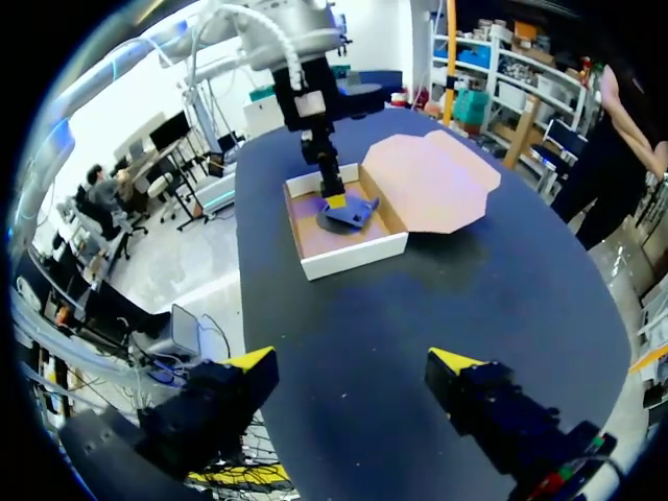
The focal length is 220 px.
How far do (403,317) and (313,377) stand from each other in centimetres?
12.8

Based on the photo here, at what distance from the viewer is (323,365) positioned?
23.3cm

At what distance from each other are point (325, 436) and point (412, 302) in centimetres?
19.4

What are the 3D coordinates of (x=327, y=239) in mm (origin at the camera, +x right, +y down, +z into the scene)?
(-33, -44, 333)

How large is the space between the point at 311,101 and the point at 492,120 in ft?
10.31

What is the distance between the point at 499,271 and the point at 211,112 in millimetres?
2291

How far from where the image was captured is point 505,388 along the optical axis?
55 millimetres

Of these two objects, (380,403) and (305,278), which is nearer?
(380,403)

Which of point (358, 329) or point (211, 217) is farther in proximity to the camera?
point (211, 217)

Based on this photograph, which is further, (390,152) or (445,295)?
(390,152)

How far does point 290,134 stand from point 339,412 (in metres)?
0.76

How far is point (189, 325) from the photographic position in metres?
0.88

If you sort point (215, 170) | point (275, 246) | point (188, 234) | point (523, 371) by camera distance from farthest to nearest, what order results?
point (188, 234)
point (215, 170)
point (275, 246)
point (523, 371)

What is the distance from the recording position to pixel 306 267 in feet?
0.88

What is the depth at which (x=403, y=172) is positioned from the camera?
32.6cm

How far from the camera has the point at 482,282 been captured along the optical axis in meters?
0.27

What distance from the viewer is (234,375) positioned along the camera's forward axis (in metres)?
0.06

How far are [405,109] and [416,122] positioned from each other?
200 millimetres

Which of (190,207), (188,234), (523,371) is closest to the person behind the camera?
(523,371)

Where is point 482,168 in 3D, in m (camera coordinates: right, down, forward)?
(0.210, -0.157, 0.271)

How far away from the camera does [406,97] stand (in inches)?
108.16

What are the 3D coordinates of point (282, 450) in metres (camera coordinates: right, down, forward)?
(-0.076, 0.207, 0.176)

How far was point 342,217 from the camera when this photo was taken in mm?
325
